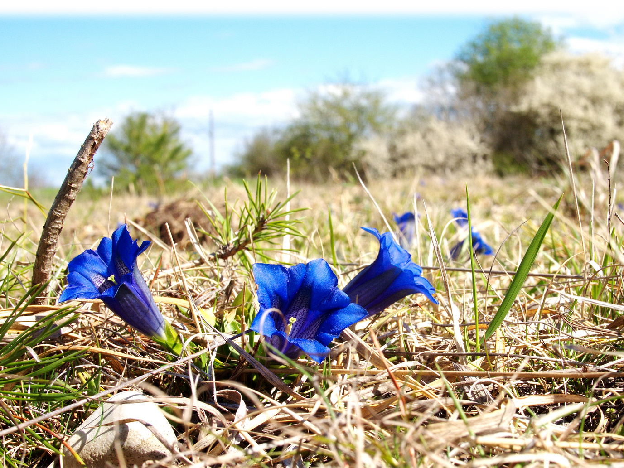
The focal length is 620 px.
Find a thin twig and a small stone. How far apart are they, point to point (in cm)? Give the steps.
Thin twig: at (65, 204), depth ≈ 23.8 cm
Small stone: at (129, 436), depth ≈ 20.4 cm
Difference in the image plane ≈ 8.8 cm
Depth difference = 23.8 − 20.4 = 3.4 cm
Total distance = √(difference in the image plane² + depth difference²) = √(8.8² + 3.4²) = 9.4 cm
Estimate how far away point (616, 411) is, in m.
0.225
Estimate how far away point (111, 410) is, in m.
0.213
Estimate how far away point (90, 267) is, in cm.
22.6
